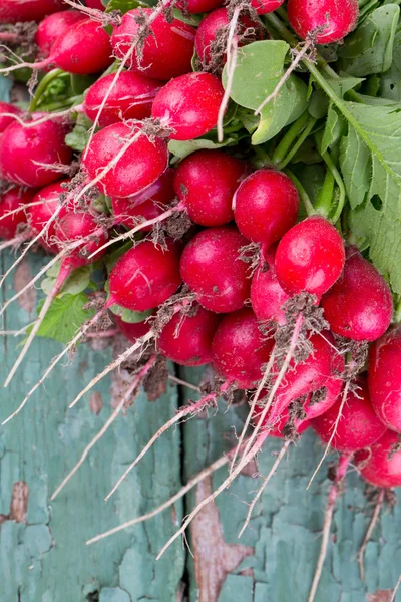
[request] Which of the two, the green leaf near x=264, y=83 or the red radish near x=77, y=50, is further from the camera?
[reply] the red radish
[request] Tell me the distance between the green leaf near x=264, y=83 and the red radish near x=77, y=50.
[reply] 8 centimeters
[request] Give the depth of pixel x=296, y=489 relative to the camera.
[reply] 38 centimeters
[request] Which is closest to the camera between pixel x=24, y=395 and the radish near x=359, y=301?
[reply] the radish near x=359, y=301
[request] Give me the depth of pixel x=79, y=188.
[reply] 30 centimeters
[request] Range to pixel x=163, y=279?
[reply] 32 centimeters
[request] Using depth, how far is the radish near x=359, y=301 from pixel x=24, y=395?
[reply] 15 centimeters
